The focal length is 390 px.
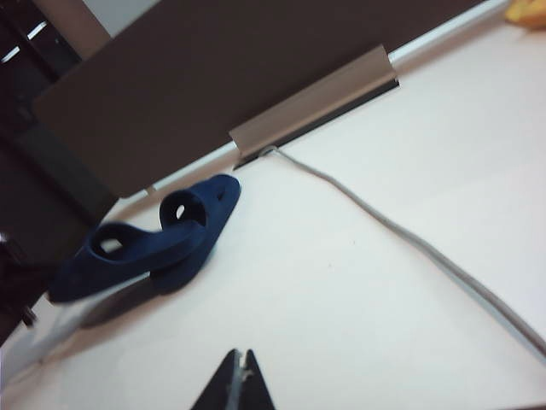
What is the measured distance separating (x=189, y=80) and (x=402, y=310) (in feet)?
2.307

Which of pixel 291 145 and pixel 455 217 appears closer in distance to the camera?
pixel 455 217

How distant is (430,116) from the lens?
0.535 metres

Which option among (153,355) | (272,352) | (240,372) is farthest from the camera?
(153,355)

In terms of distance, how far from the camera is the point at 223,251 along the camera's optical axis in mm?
574

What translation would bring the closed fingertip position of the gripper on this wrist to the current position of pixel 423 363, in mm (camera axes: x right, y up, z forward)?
(111, -75, 178)

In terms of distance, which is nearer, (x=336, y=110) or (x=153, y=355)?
(x=153, y=355)

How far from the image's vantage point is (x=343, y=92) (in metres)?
0.782

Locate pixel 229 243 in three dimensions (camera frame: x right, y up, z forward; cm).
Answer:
(-7.2, -5.9, 58.4)

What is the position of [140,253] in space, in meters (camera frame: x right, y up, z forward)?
(-0.196, -0.070, 0.554)

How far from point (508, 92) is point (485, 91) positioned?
0.036m

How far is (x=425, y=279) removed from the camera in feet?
1.078

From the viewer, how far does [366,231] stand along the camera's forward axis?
42.2cm

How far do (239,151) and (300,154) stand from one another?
0.263 meters

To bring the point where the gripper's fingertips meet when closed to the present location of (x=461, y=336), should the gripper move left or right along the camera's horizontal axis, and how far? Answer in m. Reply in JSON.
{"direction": "right", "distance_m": 0.138}

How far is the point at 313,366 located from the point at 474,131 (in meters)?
0.321

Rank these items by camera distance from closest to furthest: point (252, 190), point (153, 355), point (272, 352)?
point (272, 352) < point (153, 355) < point (252, 190)

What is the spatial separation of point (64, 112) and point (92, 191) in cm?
296.0

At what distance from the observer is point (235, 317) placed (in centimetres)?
43.5

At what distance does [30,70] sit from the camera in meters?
3.427

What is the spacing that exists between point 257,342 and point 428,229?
20.0 centimetres

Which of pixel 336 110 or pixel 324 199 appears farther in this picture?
pixel 336 110

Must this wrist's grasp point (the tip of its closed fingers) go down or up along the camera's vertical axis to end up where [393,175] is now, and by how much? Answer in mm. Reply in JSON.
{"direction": "up", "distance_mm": 72}

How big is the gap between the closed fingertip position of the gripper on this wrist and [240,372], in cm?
0.9

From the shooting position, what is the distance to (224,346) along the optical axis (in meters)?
0.408

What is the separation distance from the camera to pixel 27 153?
10.849 feet

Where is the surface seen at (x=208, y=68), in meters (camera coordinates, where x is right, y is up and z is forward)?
(-0.147, 0.287, 0.827)
